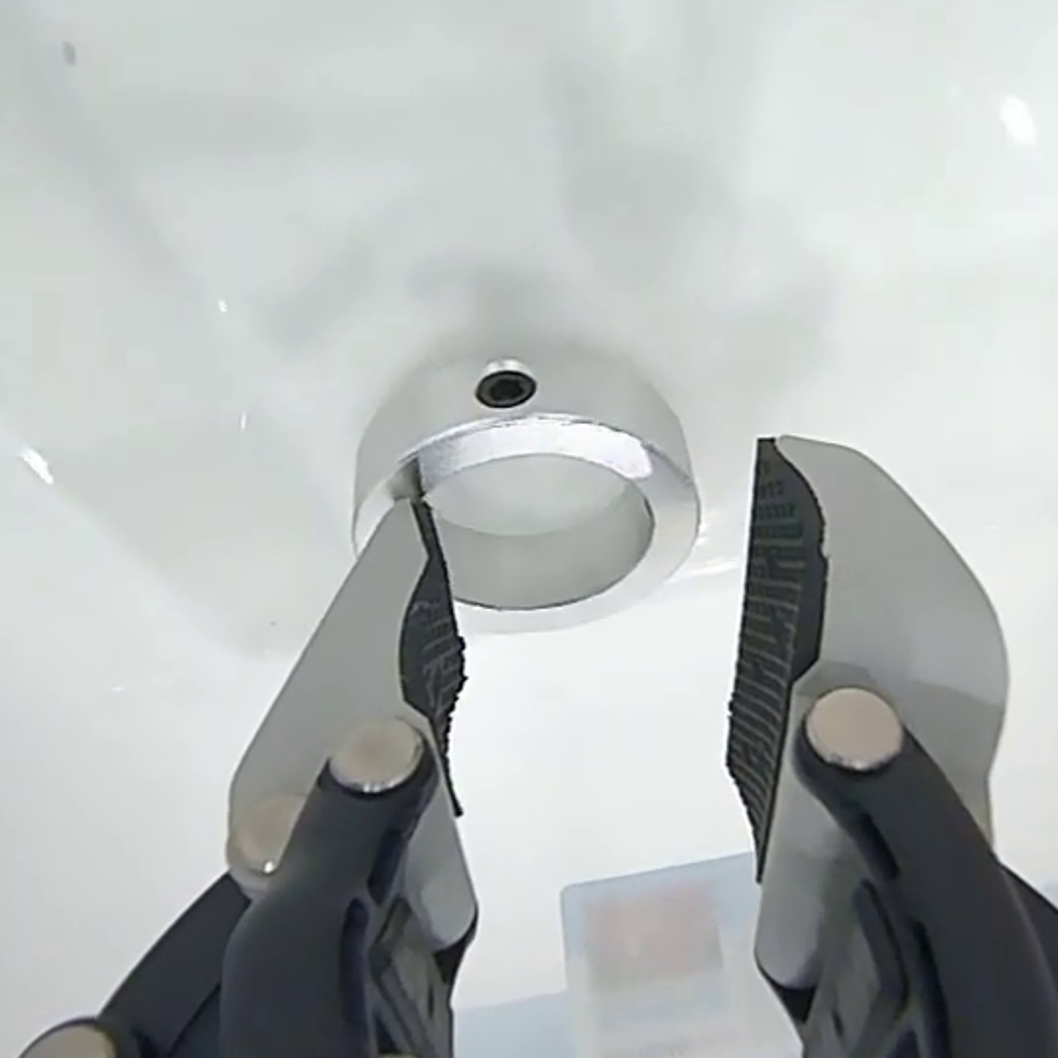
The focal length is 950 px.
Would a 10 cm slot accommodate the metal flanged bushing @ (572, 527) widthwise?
yes
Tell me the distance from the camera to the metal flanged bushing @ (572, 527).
The metal flanged bushing @ (572, 527) sits about 14.9 cm away.
